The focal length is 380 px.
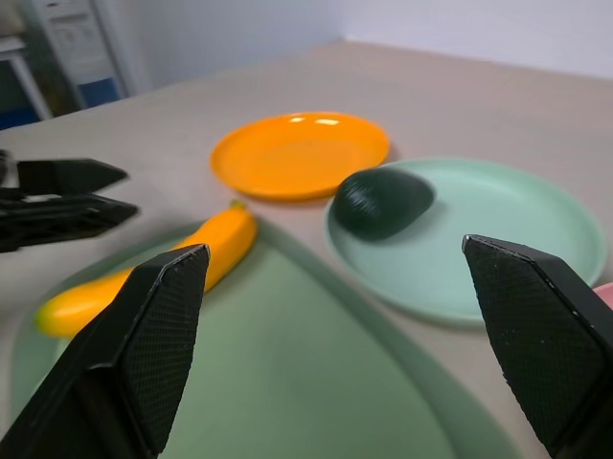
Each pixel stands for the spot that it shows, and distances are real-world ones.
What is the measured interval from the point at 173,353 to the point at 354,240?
0.222 meters

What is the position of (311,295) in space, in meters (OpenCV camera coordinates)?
(0.007, 0.046, 0.260)

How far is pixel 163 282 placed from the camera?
2.88 inches

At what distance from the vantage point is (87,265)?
310 millimetres

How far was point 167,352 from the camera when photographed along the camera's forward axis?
73 millimetres

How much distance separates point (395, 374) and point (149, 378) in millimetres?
173

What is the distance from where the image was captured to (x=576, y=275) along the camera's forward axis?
7.2cm

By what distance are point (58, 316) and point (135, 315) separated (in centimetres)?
20.7

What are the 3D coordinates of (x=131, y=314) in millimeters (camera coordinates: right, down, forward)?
(-29, 15, 64)

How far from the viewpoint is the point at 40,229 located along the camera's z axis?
0.222 m

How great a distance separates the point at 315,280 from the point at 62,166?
0.190 meters

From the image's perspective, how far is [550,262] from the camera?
75 millimetres

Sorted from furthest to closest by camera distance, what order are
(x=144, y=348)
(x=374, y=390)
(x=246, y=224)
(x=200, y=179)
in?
(x=200, y=179) > (x=246, y=224) > (x=374, y=390) > (x=144, y=348)

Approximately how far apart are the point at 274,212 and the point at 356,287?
0.114m

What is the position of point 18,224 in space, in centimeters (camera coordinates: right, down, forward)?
(-16.9, -0.3, 22.2)

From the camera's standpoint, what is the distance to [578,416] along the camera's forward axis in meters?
0.062

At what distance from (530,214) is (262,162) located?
0.267 m

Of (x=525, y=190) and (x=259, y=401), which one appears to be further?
(x=525, y=190)

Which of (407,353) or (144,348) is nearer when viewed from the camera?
(144,348)

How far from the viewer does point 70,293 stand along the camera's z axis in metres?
0.238

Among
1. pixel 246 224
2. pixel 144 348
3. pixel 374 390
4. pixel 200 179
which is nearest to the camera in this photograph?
pixel 144 348

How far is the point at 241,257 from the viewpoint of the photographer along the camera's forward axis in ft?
0.942

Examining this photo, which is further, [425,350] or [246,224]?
[246,224]
